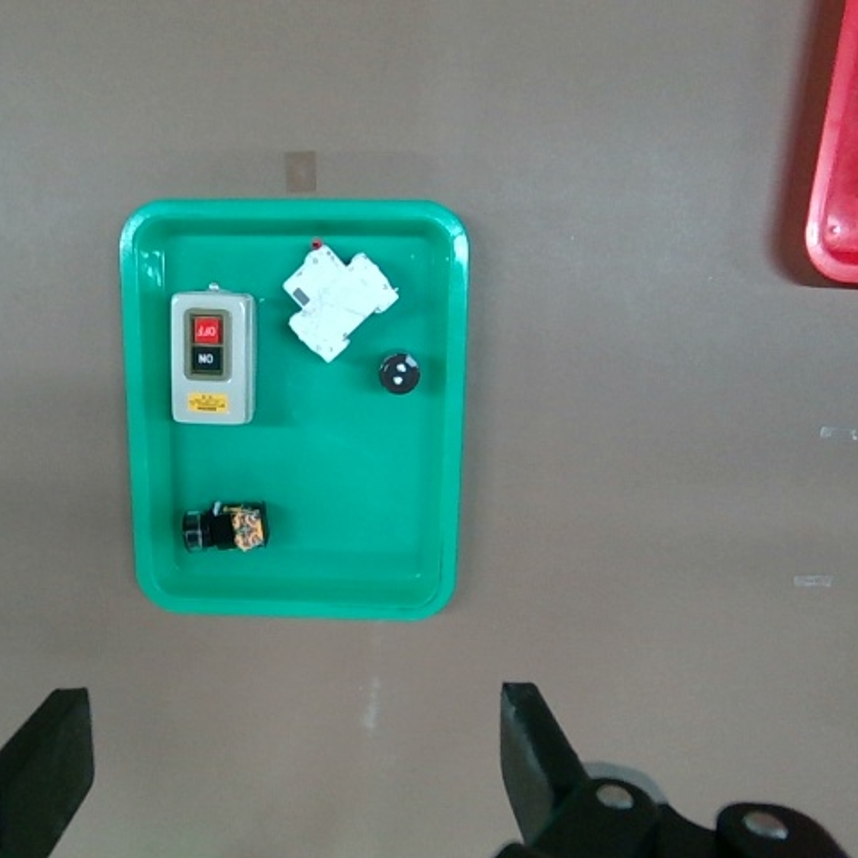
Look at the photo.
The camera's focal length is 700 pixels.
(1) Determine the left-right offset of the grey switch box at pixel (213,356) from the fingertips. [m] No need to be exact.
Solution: left 0.09 metres
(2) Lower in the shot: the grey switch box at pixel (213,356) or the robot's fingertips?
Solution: the robot's fingertips
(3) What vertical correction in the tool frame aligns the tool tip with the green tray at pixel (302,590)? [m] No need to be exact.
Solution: down 0.10 metres
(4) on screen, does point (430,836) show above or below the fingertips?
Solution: below
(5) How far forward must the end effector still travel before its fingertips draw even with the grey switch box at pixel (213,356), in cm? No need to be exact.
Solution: 36 centimetres
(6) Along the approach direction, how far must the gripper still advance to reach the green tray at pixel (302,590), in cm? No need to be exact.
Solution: 41 centimetres
